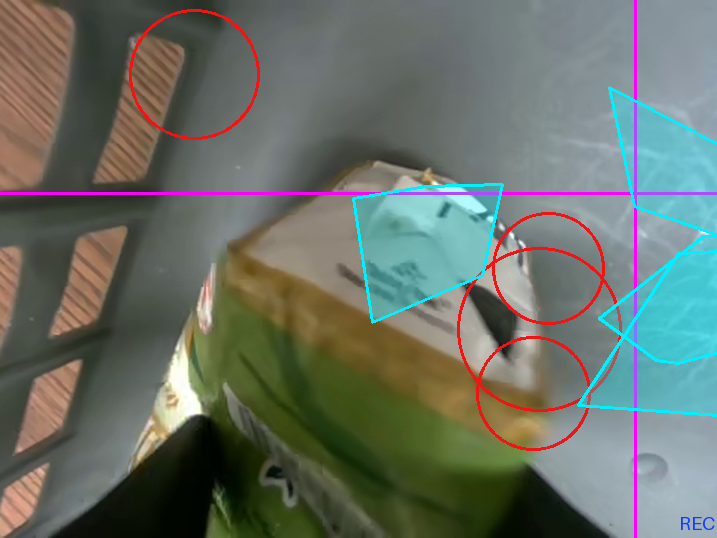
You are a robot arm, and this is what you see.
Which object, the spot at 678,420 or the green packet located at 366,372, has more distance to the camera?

The spot at 678,420

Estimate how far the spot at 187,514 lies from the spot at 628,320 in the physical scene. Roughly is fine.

Around 3 inches

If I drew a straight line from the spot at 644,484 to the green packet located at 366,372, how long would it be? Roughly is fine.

Around 3 inches

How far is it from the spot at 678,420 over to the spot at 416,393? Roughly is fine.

Around 3 inches

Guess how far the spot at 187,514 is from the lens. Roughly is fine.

Around 3 inches

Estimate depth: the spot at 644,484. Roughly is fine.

Around 4 inches

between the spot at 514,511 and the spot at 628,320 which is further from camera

The spot at 628,320

